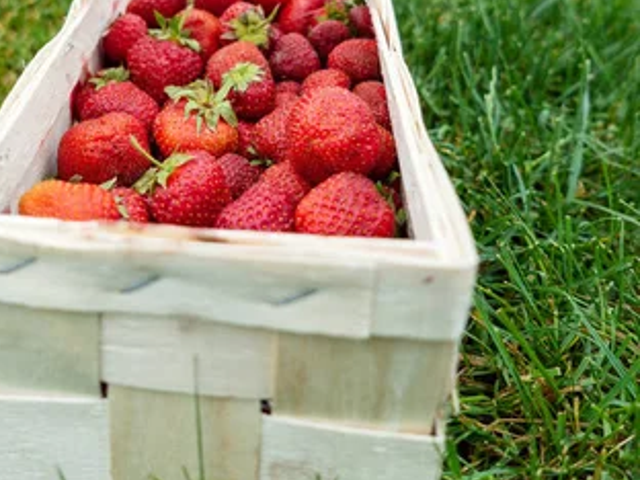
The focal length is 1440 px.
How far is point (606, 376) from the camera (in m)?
0.60
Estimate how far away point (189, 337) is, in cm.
50.0
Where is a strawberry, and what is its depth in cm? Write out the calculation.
Location: (83, 202)
Opposite edges: (21, 197), (146, 208)
Span in pixels = sqrt((146 - 21)^2 + (208 - 197)^2) = 125 px
Actual span: about 4.8 cm
Distance from the camera = focal length * actual span / span in pixels = 1440 * 4.8 / 125 = 55.3 cm
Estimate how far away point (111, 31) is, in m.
0.70
